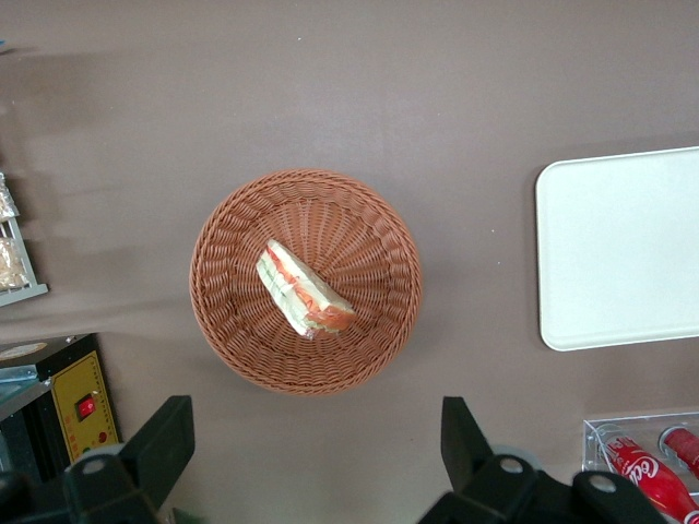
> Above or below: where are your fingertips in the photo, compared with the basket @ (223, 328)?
below
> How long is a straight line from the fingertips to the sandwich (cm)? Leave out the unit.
32.4
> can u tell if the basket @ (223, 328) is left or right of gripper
left
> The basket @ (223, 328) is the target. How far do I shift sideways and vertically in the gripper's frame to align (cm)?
15.7 to the left, 9.3 down
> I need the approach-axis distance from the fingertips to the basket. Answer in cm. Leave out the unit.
38.8
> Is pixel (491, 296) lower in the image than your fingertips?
no
